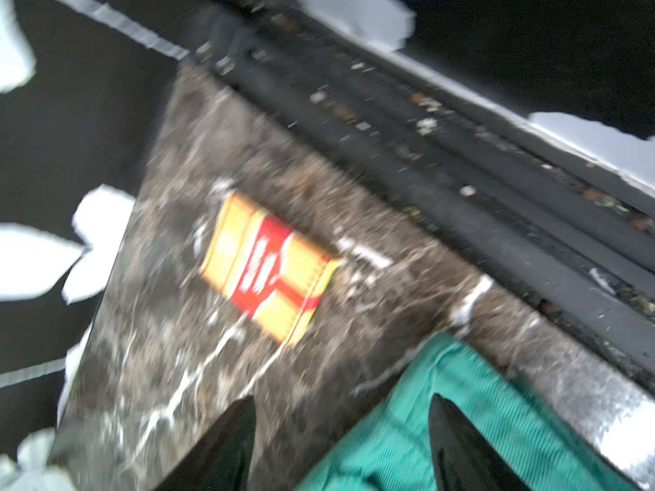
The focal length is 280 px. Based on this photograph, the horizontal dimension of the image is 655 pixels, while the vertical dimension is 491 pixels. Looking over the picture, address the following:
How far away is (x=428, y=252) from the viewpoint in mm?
168

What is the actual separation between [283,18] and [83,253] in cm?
30.0

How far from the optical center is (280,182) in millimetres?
219

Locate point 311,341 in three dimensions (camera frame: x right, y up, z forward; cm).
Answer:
(-1.2, -6.9, 21.1)

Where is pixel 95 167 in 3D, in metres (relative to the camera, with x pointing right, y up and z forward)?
(-0.215, 0.067, 0.265)

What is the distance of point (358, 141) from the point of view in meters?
0.197

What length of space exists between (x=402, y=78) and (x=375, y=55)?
0.026 metres

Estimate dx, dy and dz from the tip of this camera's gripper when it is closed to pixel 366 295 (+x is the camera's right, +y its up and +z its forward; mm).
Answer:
(22, 20, 94)

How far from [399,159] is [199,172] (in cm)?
18.3

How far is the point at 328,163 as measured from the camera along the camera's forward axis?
20.1 cm

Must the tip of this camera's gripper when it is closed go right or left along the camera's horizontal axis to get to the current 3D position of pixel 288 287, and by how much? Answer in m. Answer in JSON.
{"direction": "left", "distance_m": 0.031}

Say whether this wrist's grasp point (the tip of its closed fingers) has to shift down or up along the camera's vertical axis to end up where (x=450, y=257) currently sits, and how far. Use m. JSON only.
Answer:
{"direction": "up", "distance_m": 0.046}

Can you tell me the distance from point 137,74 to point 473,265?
0.298m

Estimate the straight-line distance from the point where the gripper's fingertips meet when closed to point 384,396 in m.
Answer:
0.106

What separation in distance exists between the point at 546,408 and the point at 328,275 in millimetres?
141

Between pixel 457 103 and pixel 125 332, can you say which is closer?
pixel 457 103

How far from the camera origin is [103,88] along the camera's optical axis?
0.761 ft

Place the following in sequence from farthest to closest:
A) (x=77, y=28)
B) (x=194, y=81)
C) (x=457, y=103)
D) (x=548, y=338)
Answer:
(x=194, y=81) > (x=77, y=28) > (x=457, y=103) > (x=548, y=338)

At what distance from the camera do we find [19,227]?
0.253 meters

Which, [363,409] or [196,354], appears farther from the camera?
[196,354]

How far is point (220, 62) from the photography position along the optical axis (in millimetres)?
245

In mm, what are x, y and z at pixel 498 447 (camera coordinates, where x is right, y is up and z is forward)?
(88, -97, 136)

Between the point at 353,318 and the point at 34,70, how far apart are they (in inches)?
10.76

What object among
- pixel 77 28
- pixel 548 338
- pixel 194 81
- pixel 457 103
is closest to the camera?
pixel 548 338

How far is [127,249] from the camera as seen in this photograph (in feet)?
1.051

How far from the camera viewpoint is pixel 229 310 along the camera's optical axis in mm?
251

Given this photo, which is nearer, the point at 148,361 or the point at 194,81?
the point at 194,81
